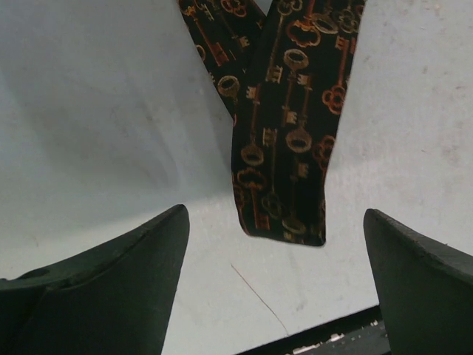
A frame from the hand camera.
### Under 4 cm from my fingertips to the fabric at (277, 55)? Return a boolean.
false

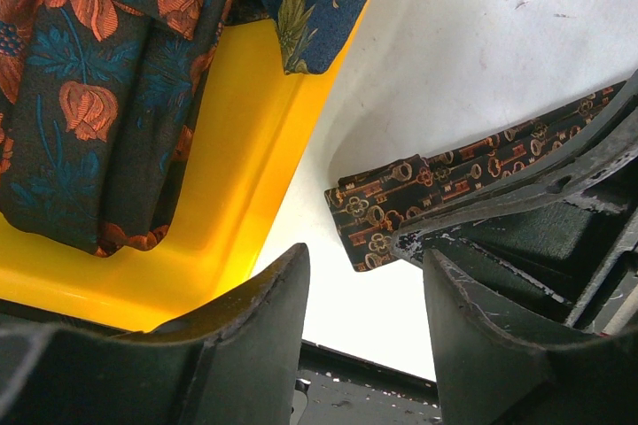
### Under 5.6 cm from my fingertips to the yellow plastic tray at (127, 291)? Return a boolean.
false

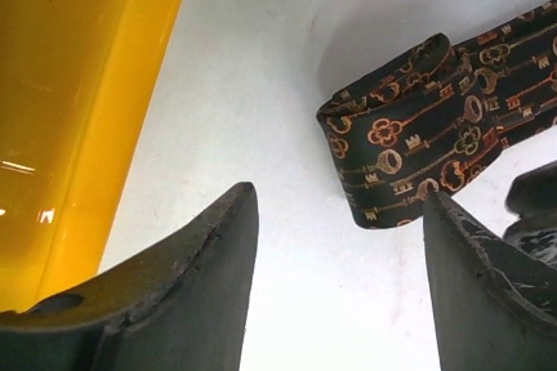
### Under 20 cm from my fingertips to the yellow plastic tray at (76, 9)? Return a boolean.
true

